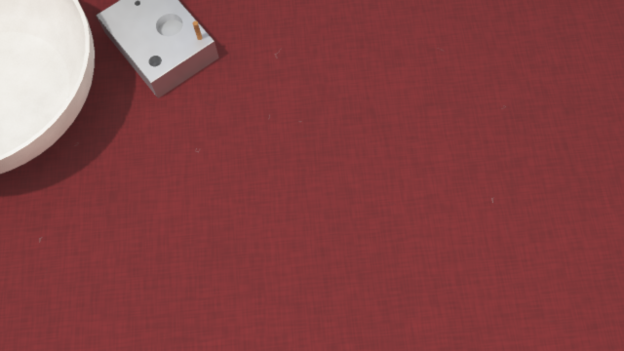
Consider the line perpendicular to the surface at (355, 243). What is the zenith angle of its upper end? About 0 deg
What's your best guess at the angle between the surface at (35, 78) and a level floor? About 0 deg
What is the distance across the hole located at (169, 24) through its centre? About 2 cm
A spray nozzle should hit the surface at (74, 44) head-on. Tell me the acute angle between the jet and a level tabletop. About 44 deg
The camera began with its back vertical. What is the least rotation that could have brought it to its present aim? About 68 deg
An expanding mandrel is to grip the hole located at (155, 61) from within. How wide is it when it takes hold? About 1 cm
